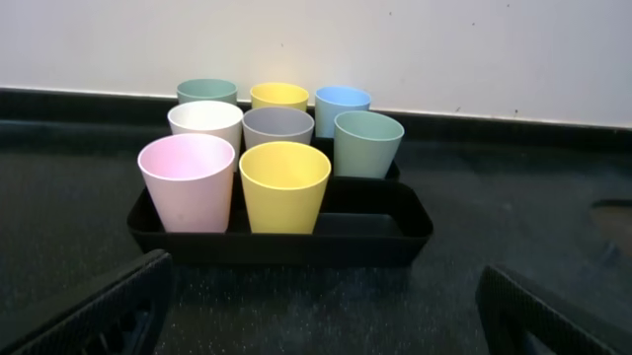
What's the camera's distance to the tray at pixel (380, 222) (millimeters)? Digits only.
347
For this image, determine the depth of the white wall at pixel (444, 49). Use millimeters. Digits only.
458
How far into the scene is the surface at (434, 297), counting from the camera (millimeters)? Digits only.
272
